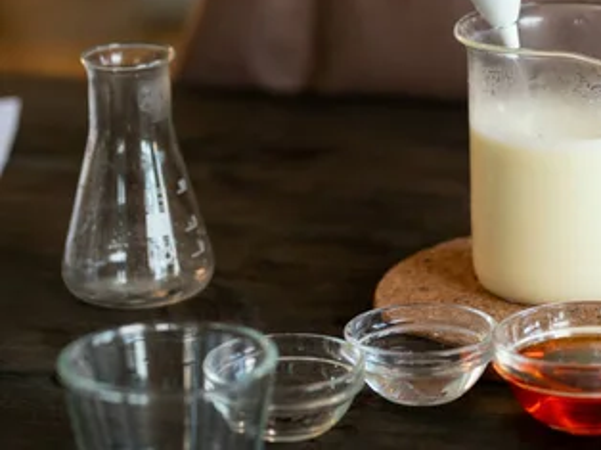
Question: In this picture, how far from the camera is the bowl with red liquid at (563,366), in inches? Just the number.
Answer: 39.8

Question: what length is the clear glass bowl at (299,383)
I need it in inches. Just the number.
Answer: 2.5

